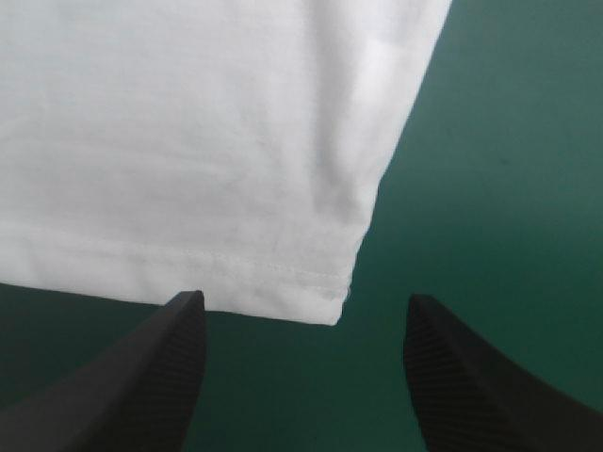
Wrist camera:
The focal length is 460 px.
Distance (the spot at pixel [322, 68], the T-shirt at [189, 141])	5 cm
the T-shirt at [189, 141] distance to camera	15 cm
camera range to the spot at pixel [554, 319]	20 cm
